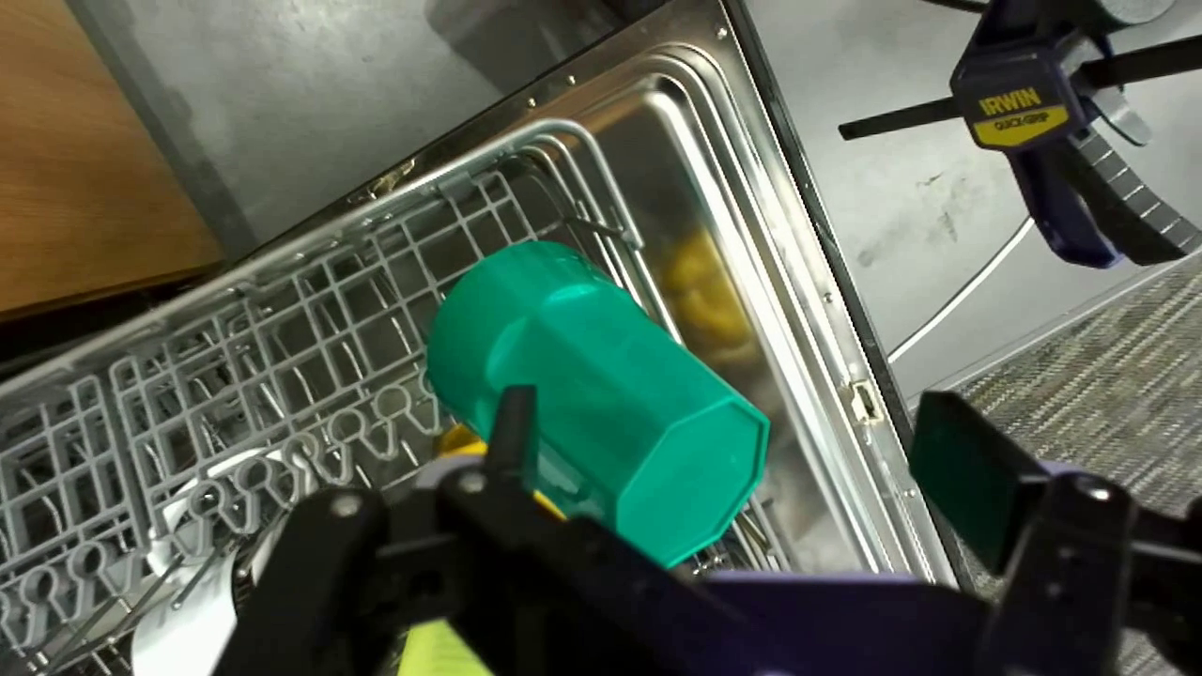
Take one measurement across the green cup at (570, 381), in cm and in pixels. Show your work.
Actual size ≈ 13.2 cm
Endpoints: (458, 282), (729, 522)
Size in the image = √((729 − 458)² + (522 − 282)²) = 362 px
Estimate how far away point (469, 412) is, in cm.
25.4
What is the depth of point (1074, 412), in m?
1.228
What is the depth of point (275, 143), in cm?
90.4
